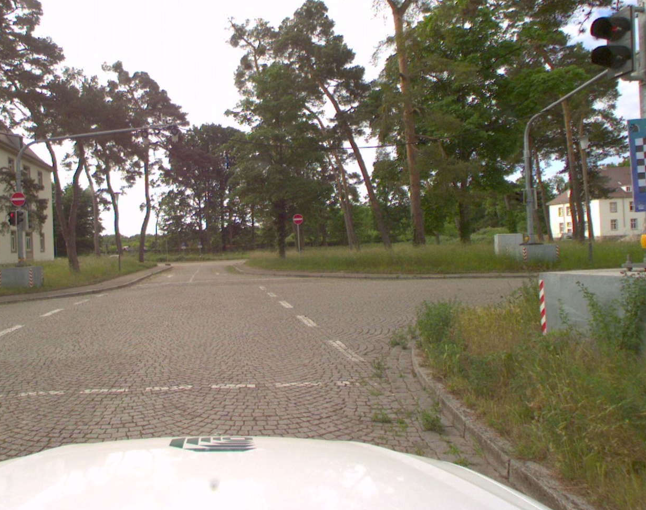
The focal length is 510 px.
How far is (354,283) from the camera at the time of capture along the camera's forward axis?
20.7 metres

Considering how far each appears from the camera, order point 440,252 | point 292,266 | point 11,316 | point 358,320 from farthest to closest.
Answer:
point 292,266, point 440,252, point 11,316, point 358,320

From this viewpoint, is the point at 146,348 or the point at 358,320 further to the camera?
the point at 358,320

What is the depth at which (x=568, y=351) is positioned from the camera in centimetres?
503

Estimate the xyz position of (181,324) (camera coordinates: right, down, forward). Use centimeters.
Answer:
(-290, 140, 999)

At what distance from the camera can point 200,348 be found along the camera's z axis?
7.49 meters

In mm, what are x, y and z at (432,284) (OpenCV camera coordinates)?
(3482, 1001, 18979)

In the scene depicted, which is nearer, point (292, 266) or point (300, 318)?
point (300, 318)

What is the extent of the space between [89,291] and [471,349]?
702 inches

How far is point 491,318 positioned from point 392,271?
18.3m

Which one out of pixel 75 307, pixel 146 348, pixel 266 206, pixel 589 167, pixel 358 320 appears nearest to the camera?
pixel 146 348

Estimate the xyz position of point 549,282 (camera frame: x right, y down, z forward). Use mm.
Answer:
(2209, 273, 5944)

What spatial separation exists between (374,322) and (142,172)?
50.6m

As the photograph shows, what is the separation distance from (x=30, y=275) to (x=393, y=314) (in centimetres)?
1553

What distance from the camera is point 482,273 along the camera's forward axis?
2404 cm

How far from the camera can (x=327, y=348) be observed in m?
7.74

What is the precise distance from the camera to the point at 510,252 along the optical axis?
960 inches

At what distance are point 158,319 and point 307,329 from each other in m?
3.43

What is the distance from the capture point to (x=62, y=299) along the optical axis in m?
16.2

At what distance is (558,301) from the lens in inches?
226

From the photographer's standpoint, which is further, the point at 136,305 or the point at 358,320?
the point at 136,305

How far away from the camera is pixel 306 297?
49.2 ft

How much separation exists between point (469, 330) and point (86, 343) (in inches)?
226
